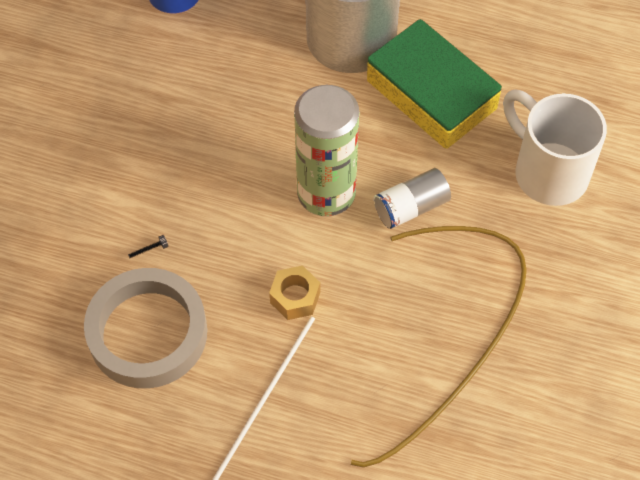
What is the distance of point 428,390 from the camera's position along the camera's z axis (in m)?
1.03

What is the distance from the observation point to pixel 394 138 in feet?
3.78

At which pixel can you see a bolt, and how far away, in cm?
[151, 246], 108.9 cm

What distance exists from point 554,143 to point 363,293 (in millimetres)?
234

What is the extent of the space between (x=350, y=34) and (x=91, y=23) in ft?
0.87

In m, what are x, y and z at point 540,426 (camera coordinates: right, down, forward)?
(0.181, 0.153, 1.016)

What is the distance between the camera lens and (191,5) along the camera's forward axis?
1.22 meters

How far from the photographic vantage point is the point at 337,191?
107.3 cm

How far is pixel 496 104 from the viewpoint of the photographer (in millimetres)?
1156

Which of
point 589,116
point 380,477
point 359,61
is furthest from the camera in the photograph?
point 359,61

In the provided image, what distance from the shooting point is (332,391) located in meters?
1.03

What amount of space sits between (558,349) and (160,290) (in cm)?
34.3

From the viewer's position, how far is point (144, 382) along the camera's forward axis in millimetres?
1021

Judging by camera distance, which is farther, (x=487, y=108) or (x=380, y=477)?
(x=487, y=108)

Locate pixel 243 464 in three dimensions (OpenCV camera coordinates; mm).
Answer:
(-62, 181, 1001)

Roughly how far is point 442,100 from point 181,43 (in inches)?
10.45

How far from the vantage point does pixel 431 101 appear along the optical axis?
1.13 m

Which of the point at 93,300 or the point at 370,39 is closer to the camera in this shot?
the point at 93,300
